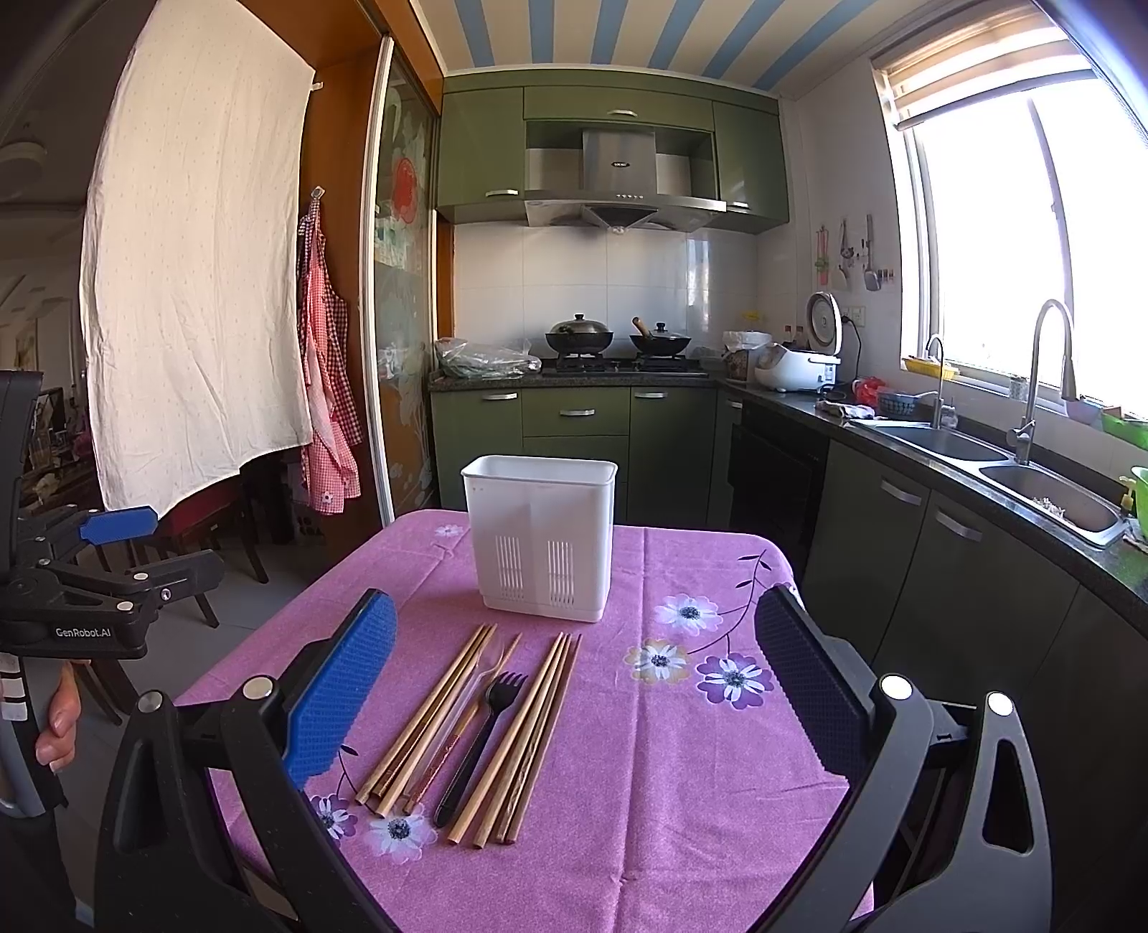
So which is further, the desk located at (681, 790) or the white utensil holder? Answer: the white utensil holder
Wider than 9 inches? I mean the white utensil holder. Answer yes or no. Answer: no
